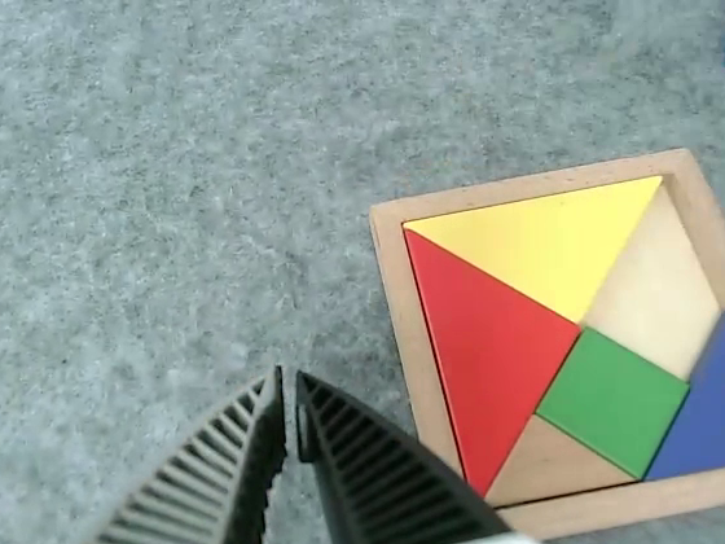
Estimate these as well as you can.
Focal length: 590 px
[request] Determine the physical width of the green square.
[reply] 35 millimeters
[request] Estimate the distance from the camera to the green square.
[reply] 178 millimeters
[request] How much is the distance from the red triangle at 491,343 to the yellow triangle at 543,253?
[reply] 36 millimeters
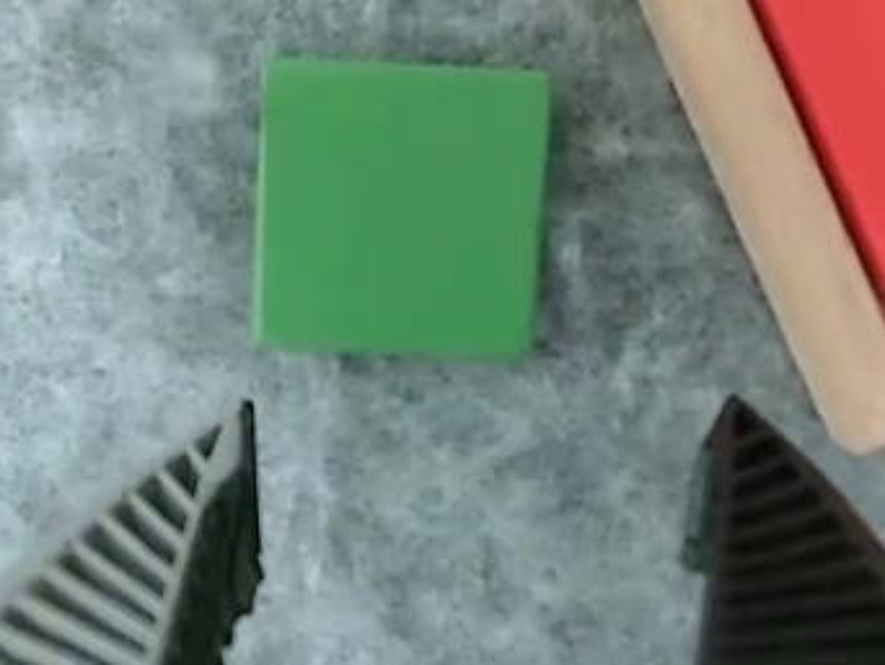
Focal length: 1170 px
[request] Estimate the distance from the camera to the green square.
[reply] 132 millimeters
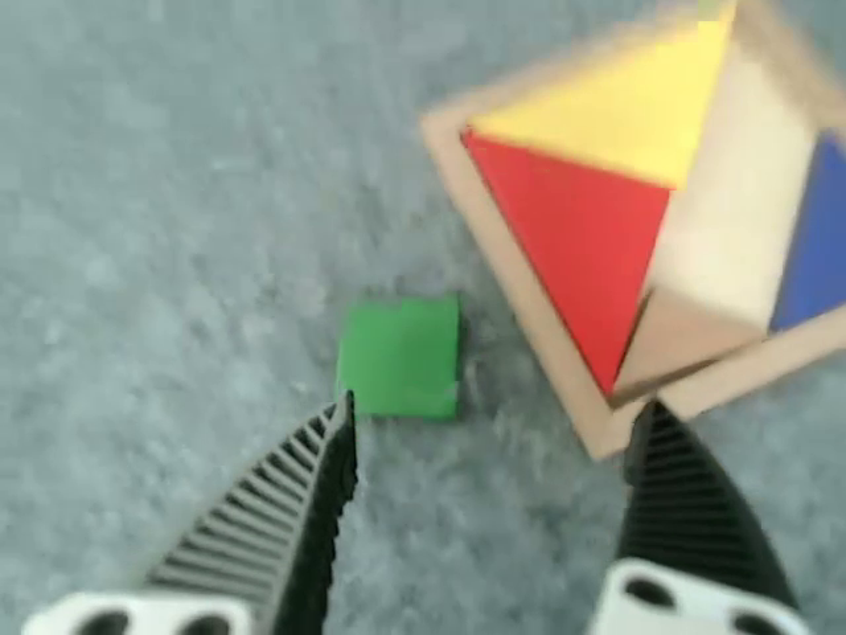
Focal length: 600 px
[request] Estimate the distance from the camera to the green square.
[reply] 163 millimeters
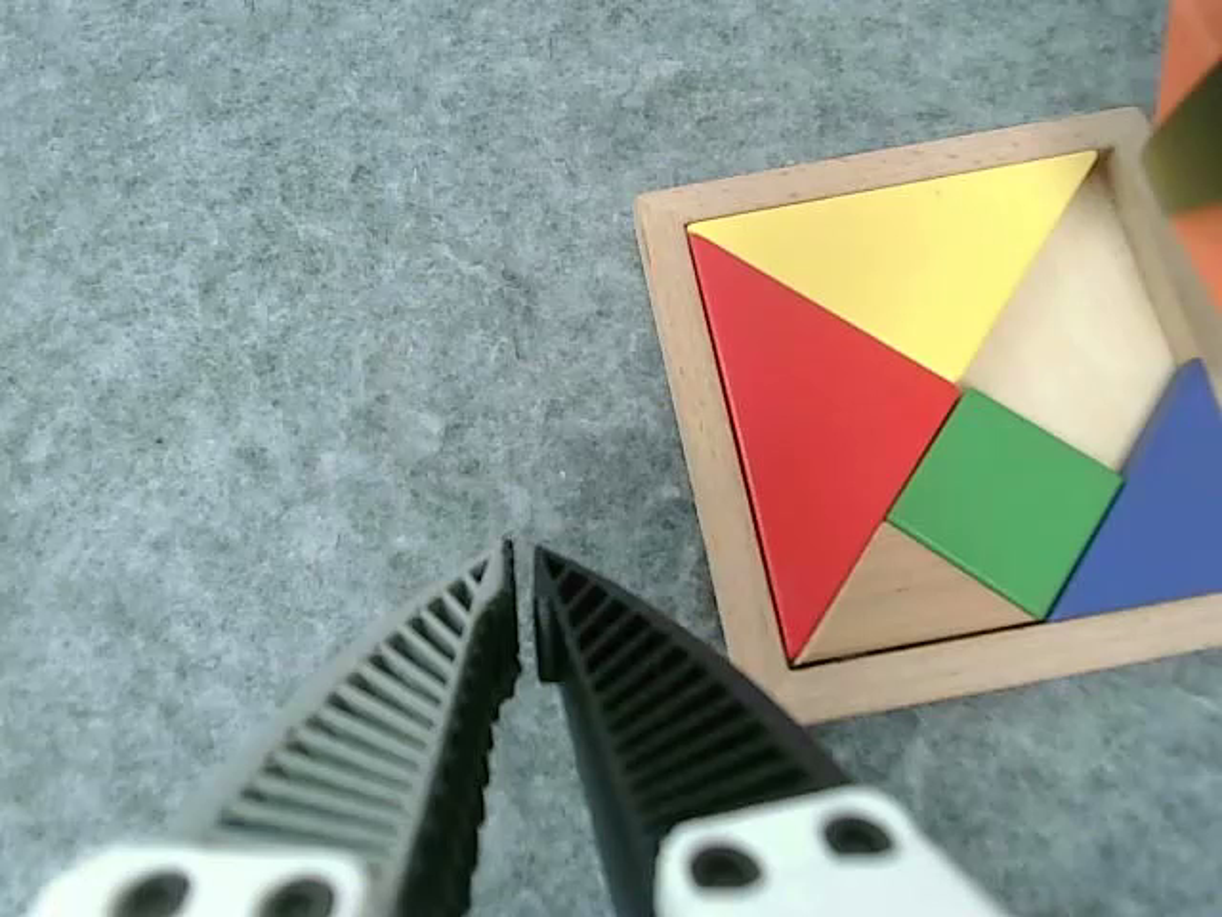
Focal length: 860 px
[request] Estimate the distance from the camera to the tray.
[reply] 174 millimeters
